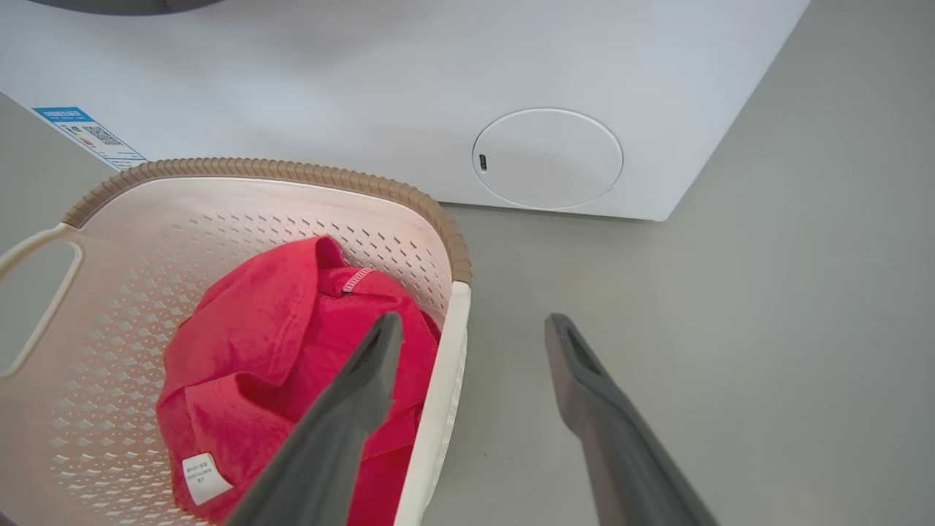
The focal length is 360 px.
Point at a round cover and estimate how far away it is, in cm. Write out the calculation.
Pixel: (548, 156)
Edges: (472, 159), (622, 159)
Apparent size = 622 − 472 = 150 px
Real size ≈ 13.3 cm
Depth = focal length × real size / apparent size = 360 × 13.3 / 150 = 31.9 cm
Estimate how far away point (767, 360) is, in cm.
30.9
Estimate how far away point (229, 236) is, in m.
0.30
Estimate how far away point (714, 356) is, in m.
0.32
